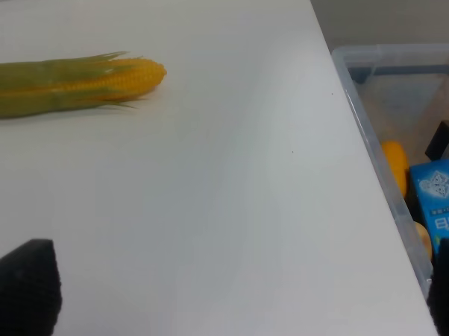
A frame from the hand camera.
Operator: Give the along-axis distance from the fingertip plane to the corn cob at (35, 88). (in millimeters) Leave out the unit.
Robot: 339
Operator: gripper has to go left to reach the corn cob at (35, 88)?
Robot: Yep.
